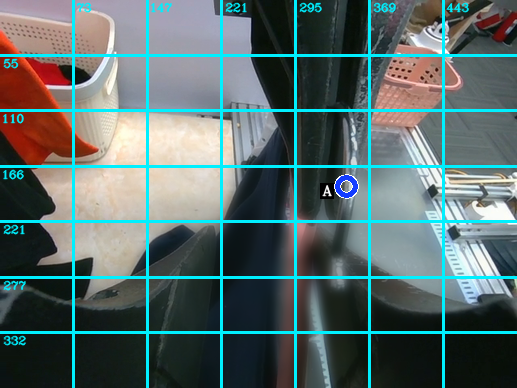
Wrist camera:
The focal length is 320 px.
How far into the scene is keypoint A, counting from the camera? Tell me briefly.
91 millimeters from the camera.
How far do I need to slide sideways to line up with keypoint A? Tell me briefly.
23 millimeters right, roughly.
